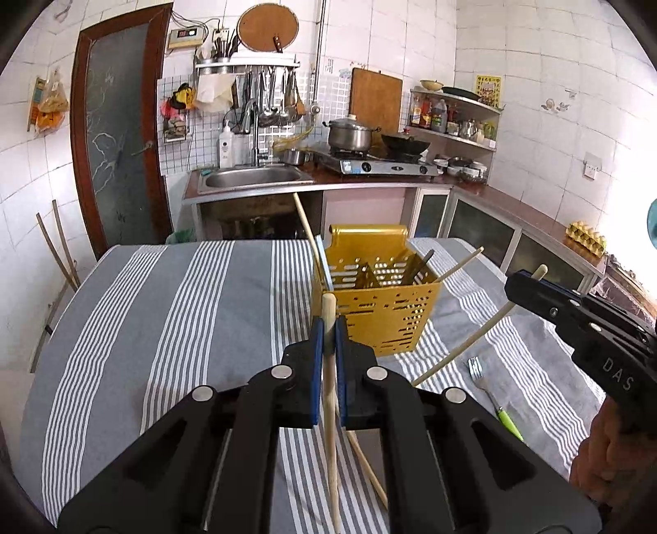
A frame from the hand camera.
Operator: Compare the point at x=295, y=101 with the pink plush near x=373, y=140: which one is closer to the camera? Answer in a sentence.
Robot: This photo doesn't show any pink plush.
